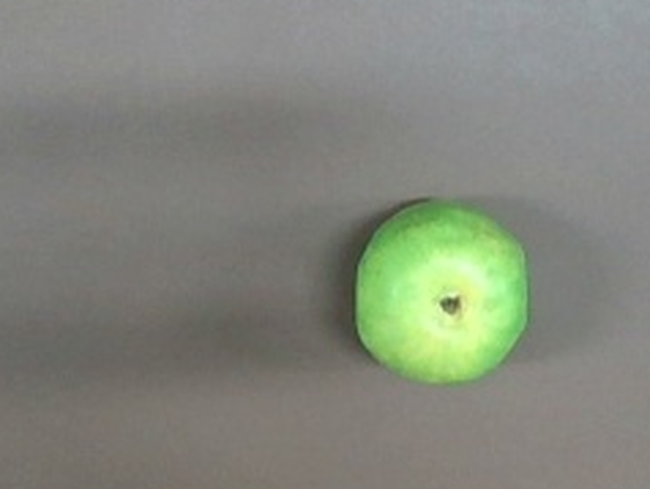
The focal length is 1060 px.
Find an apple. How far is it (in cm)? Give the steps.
Position in the image: (441, 307)
Endpoints: (442, 200), (442, 383)
Apparent span = 383 - 200 = 183 px
Real span ≈ 7.8 cm
Distance from the camera = focal length · real span / apparent span = 1060 · 7.8 / 183 = 45.2 cm
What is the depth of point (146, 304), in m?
0.503
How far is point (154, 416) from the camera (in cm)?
51.7
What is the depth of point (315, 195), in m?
0.491
